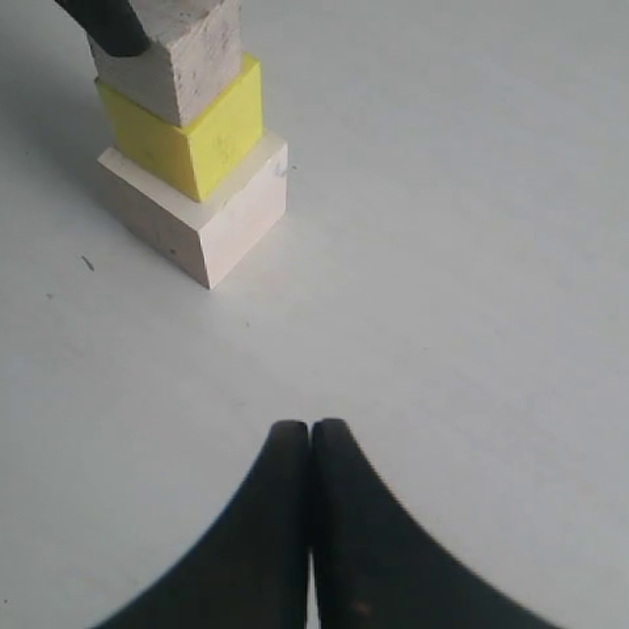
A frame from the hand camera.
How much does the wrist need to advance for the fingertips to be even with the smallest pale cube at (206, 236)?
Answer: Approximately 0.257 meters
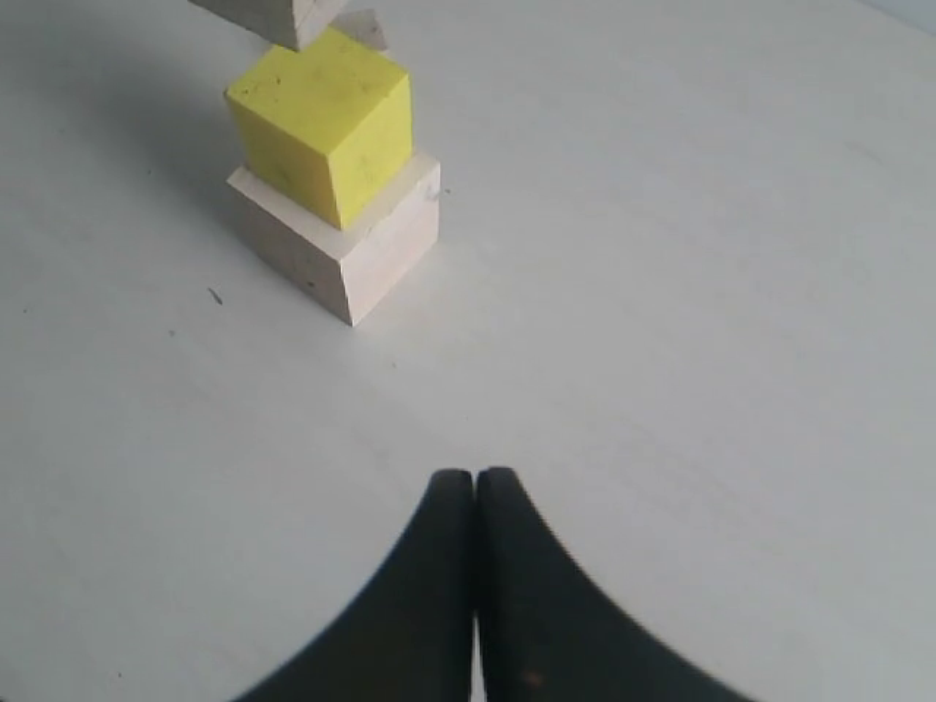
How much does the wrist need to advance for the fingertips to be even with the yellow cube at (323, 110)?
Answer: Approximately 0.232 meters
